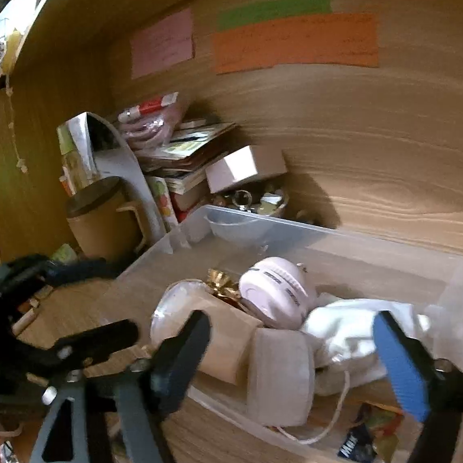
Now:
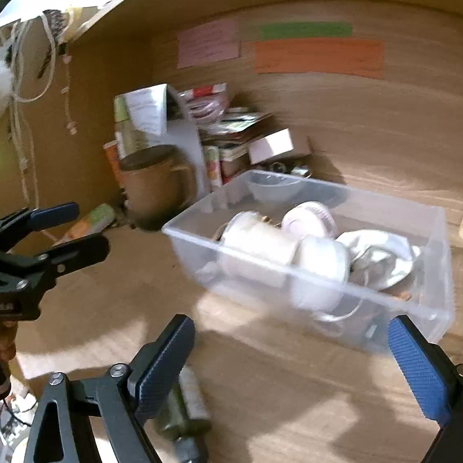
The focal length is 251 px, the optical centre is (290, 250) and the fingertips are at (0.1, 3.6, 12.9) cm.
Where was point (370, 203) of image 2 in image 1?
[363, 247]
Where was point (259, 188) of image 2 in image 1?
[219, 226]
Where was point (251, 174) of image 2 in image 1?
[207, 211]
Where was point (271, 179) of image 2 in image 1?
[231, 216]
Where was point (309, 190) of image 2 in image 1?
[279, 230]
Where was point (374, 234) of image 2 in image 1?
[361, 315]
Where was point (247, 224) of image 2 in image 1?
[185, 303]
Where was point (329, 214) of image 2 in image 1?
[298, 280]
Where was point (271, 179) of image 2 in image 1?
[231, 217]
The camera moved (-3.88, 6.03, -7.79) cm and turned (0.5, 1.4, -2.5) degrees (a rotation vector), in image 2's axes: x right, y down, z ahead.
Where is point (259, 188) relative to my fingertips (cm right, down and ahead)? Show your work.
Same point in image 1: (219, 226)
Lens distortion: small
Without the rotation = (219, 226) rotated by (-0.5, -1.4, 2.5) degrees = (213, 225)
Disparity in x = 213 - 259 = -46 px
Pixels from centre = 213 - 290 = -77 px
Depth = (focal length · move right - pixels from centre · move ahead) / disparity = (251 · (-3.88) - (-77) · (-7.79)) / (-46) = (-973.88 - 599.83) / (-46) = -1573.71 / (-46) = 34.2 cm
Right of the camera ≈ -4.3 cm
Down from the camera ≈ -8.7 cm
From the fingertips = (right, down, depth) - fingertips = (-4.3, -8.7, 34.2) - (0.1, 3.6, 12.9) = (-4.4, -12.3, 21.3) cm
Would the fingertips close on that exact spot? no
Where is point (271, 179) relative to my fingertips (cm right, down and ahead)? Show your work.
Same point in image 1: (231, 216)
Lens distortion: small
Without the rotation = (231, 216) rotated by (-0.5, -1.4, 2.5) degrees = (226, 215)
Disparity in x = 226 - 271 = -45 px
Pixels from centre = 226 - 290 = -64 px
Depth = (focal length · move right - pixels from centre · move ahead) / disparity = (251 · (-3.88) - (-64) · (-7.79)) / (-45) = (-973.88 - 498.56) / (-45) = -1472.44 / (-45) = 32.7 cm
Right of the camera ≈ -2.5 cm
Down from the camera ≈ -9.5 cm
From the fingertips = (right, down, depth) - fingertips = (-2.5, -9.5, 32.7) - (0.1, 3.6, 12.9) = (-2.6, -13.1, 19.8) cm
Would the fingertips close on that exact spot? no
